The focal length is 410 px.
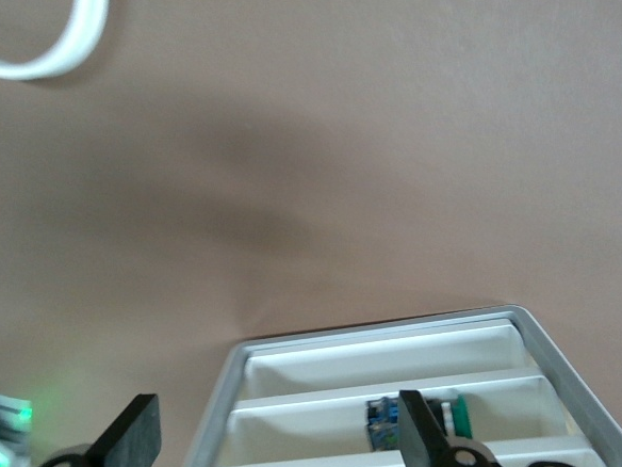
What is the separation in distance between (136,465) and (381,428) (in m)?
0.217

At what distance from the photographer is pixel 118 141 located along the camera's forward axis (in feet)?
1.170

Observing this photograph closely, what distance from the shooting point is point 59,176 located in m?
0.374

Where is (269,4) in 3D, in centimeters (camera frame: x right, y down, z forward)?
(-3.0, -16.8, 30.7)

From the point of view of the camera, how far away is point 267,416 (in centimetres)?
33.1

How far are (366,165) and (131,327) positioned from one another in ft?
0.971

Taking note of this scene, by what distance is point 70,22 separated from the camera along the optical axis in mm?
324

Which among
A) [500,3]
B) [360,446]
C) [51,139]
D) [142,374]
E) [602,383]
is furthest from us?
[142,374]

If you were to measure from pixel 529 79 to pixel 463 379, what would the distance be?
0.751 ft

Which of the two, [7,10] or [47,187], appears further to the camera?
[47,187]

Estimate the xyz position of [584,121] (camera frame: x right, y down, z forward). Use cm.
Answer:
(20.7, -8.5, 31.5)

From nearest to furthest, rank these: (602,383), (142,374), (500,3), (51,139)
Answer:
(500,3)
(51,139)
(602,383)
(142,374)

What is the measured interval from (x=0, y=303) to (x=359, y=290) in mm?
384

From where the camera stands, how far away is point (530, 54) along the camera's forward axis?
0.992 feet

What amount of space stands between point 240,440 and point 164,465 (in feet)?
0.833

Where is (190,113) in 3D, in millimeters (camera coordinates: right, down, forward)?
(-100, -99, 342)

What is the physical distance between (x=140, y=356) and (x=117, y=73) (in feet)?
0.946

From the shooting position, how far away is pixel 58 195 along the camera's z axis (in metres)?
0.382

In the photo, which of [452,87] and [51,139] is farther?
[51,139]

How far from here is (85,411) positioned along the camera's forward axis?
48.4 centimetres

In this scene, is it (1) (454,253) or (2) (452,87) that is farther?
(1) (454,253)

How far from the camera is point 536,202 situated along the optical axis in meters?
0.340

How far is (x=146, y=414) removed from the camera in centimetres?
13.6
